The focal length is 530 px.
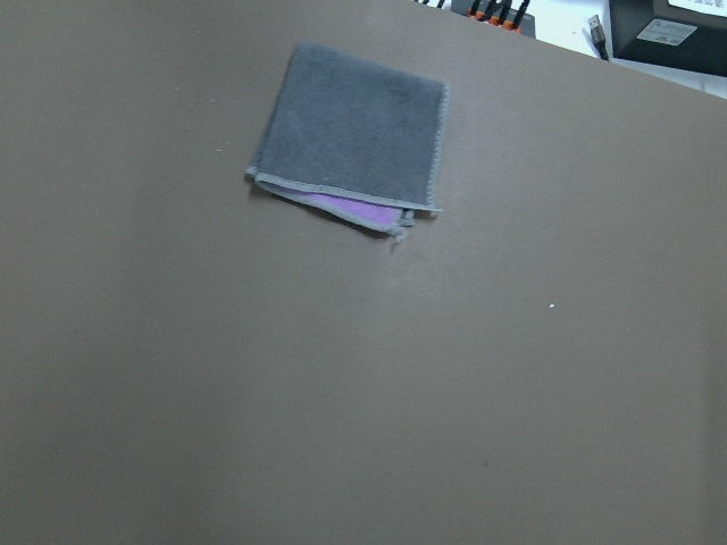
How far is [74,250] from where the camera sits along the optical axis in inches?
13.48

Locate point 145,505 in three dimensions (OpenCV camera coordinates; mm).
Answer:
(-132, 142, 315)

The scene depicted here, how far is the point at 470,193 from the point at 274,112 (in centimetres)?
15.8

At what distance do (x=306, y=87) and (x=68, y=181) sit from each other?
17.6 cm

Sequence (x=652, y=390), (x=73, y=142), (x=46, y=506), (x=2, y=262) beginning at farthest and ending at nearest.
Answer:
(x=652, y=390) > (x=73, y=142) > (x=2, y=262) > (x=46, y=506)

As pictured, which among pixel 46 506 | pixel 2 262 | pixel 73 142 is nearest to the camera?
pixel 46 506

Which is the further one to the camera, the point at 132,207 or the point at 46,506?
the point at 132,207

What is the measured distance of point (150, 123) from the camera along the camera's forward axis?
14.58 inches

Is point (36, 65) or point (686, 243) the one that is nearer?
point (36, 65)

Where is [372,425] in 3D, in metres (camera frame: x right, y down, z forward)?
(0.005, 0.102, 0.347)

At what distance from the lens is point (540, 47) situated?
0.441m

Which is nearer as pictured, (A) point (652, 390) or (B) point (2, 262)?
(B) point (2, 262)

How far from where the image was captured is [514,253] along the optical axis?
15.47 inches

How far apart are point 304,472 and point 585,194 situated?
29.5 cm

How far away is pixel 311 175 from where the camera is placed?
14.64 inches

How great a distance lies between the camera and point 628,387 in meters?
0.382

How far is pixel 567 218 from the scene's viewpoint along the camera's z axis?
16.04 inches

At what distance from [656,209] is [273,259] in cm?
30.6

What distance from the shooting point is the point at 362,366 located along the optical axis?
14.00 inches

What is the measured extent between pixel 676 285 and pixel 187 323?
36.5 cm

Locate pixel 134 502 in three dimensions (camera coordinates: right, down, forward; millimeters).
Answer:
(-138, 139, 315)

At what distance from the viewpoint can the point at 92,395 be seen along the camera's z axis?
32.5 cm

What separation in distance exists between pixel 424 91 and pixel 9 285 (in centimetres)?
31.4
